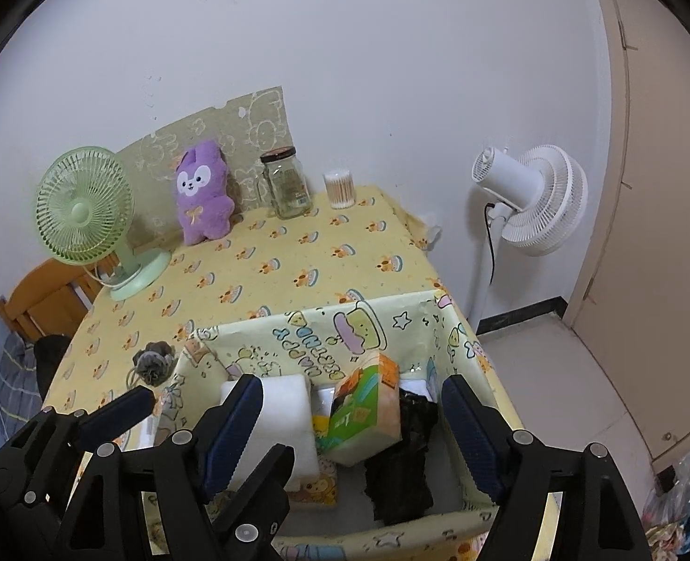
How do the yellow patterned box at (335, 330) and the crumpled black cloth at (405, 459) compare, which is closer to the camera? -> Weighing the yellow patterned box at (335, 330) against the crumpled black cloth at (405, 459) for camera distance, the nearer is the crumpled black cloth.
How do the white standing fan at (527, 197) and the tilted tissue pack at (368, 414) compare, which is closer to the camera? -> Weighing the white standing fan at (527, 197) against the tilted tissue pack at (368, 414) for camera distance, the nearer is the tilted tissue pack.
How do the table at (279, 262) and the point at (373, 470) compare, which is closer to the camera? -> Weighing the table at (279, 262) against the point at (373, 470) for camera distance, the nearer is the point at (373, 470).
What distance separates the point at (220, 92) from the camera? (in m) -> Seen from the camera, the point at (220, 92) lies at a depth of 0.492m.
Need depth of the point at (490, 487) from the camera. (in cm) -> The distance between the lens and the point at (490, 487) is 5.7cm.
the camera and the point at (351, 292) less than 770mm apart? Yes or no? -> yes
